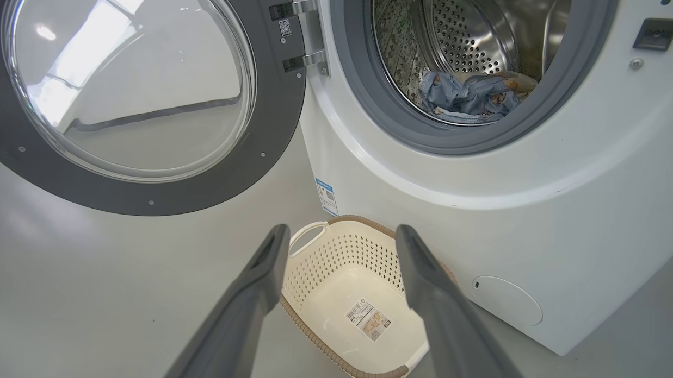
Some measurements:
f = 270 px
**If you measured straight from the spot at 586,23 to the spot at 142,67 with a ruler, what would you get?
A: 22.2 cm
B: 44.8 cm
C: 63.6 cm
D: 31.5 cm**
B

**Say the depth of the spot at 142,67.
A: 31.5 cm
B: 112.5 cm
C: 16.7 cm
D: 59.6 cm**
A

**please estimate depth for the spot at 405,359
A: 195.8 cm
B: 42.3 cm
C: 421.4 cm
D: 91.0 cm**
B

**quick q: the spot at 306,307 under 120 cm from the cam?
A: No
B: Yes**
B

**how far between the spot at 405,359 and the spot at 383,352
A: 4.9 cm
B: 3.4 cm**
B

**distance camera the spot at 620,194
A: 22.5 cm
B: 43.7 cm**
A

